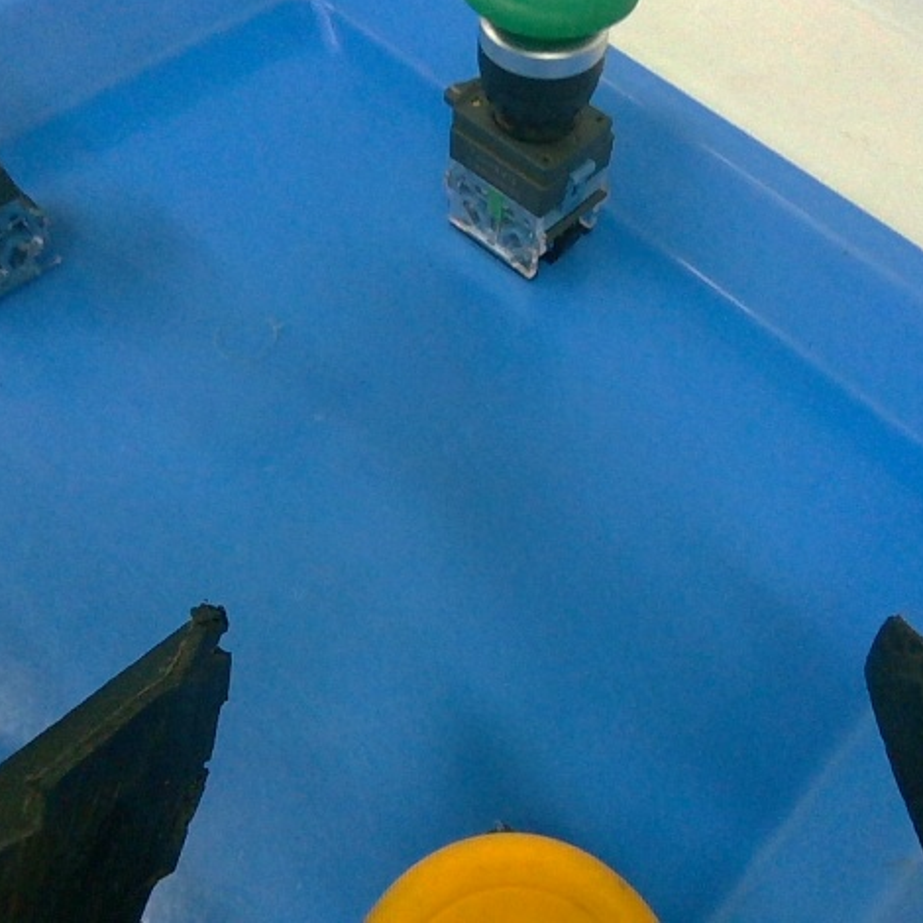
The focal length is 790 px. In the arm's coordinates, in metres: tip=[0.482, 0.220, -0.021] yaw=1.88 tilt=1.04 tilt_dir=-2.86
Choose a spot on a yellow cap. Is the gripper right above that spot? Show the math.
Yellow cap: pixel (513, 880)
Going straight down, the gripper lands at: (504, 741)
Error right in the picture ≈ -0.004 m
Error up in the picture ≈ -0.027 m
Picture right, in the arm's axes = (cos(yaw), sin(yaw)) = (cos(1.88), sin(1.88)) = (-0.304, 0.953)
Picture up, in the arm's axes = (-sin(yaw), cos(yaw)) = (-0.953, -0.304)
Move = error right * picture right + error up * picture up = -0.004 * (-0.304, 0.953) + (-0.027) * (-0.953, -0.304) = (0.027, 0.004) m
Goal = tip + move = (0.482, 0.220) + (0.027, 0.004) = (0.509, 0.224) m
Length of the move = sqrt(0.027^2 + 0.004^2) = 0.027 m
Lined up (within 0.02 m)? 0.027 >= 0.02, so no
